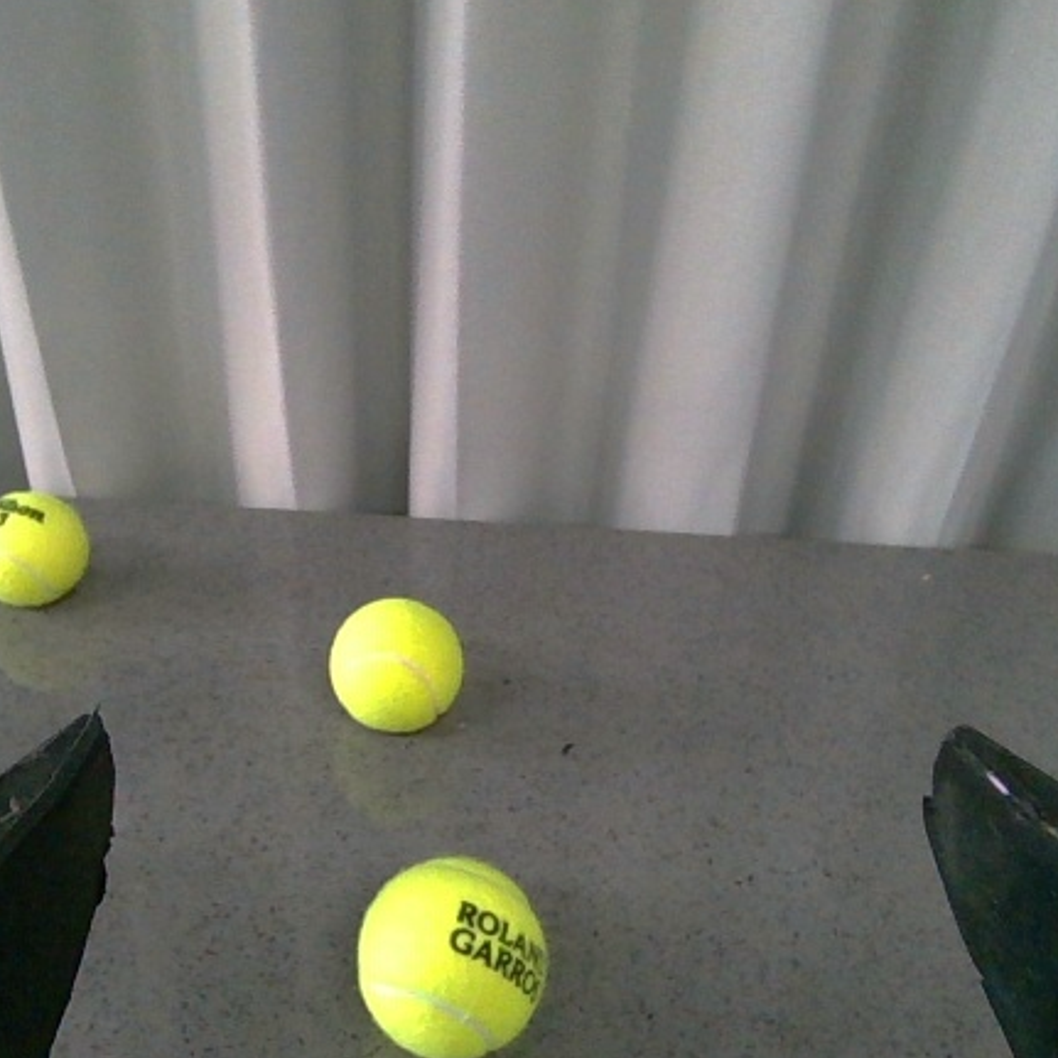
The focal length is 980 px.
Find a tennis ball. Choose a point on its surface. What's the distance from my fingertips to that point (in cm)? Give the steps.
Where the fingertips would meet: at (502, 749), depth ≈ 10.0 cm
Tennis ball: at (455, 961), depth ≈ 32.2 cm
Forward = object depth − fingertip depth = 32.2 − 10.0 = 22.2 cm
Right of the fingertips ≈ 0.2 cm
Down from the fingertips ≈ 12.0 cm
Distance = √(forward² + right² + down²) = √(22.2² + 0.2² + 12.0²) = 25.2 cm
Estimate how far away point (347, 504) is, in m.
0.727
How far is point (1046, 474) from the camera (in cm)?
70.2
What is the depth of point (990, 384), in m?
0.621
